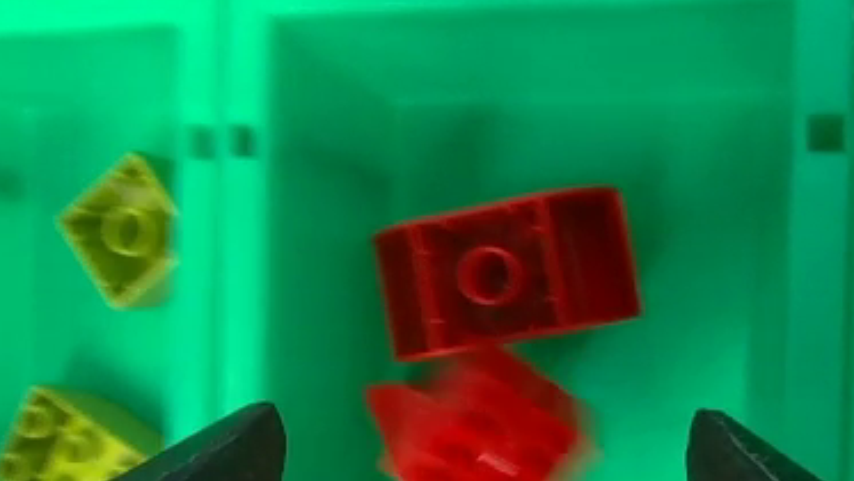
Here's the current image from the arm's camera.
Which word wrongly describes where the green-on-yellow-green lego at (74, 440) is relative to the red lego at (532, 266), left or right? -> right
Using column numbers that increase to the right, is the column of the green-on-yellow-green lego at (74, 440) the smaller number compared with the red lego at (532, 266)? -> yes
